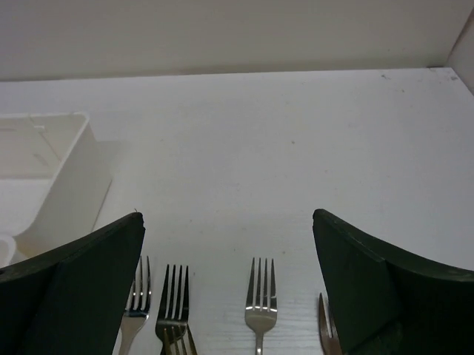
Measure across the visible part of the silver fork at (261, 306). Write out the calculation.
Real size ≈ 2.6 cm
Edges: (246, 306), (276, 306)
Size in the image = 276 - 246 = 30 px
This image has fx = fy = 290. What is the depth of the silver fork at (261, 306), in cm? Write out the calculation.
Depth = focal length · real size / size in the image = 290 · 2.6 / 30 = 25.1 cm
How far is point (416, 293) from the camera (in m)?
0.062
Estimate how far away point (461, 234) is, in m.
0.278
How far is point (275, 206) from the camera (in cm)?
31.2
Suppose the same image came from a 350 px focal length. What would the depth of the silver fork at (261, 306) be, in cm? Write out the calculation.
Depth = focal length · real size / size in the image = 350 · 2.6 / 30 = 30.3 cm
